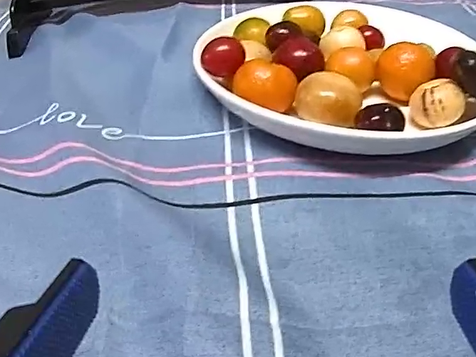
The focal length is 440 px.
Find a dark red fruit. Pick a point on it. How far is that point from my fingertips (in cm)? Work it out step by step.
Where the fingertips would meet: pixel (272, 250), depth ≈ 13.1 cm
Dark red fruit: pixel (223, 55), depth ≈ 30.7 cm
Forward = object depth - fingertip depth = 30.7 - 13.1 = 17.6 cm
Right of the fingertips ≈ -3.5 cm
Down from the fingertips ≈ -9.2 cm
Distance = √(forward² + right² + down²) = √(17.6² + (-3.5)² + (-9.2)²) = 20.2 cm
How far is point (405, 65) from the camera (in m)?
0.309
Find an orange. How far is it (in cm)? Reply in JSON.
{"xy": [405, 65], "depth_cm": 30.9}
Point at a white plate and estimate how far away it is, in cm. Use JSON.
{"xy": [401, 26], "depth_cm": 42.1}
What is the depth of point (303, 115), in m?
0.289
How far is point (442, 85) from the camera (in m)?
0.284
